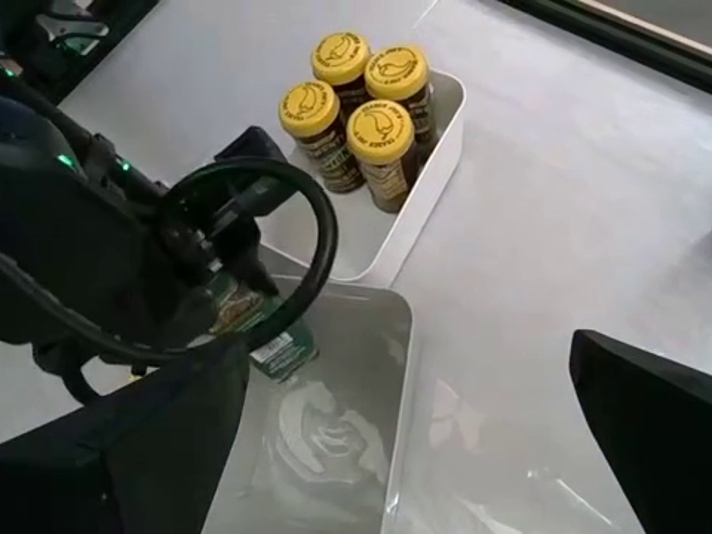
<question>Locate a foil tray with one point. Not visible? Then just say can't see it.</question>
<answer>can't see it</answer>
